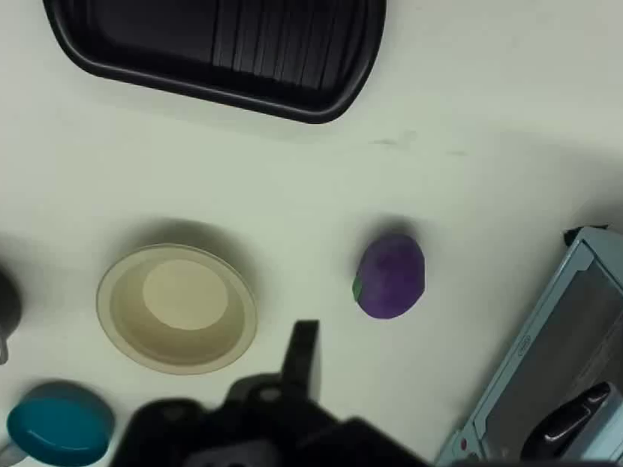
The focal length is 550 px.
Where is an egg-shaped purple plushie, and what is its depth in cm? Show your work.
Pixel: (390, 275)
Edge pixels: (388, 233), (388, 318)
Apparent size = 318 - 233 = 85 px
Actual size: about 8.2 cm
Depth = focal length * actual size / apparent size = 550 * 8.2 / 85 = 53.1 cm
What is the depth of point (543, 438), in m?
0.479
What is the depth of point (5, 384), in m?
0.634
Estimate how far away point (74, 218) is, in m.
0.531
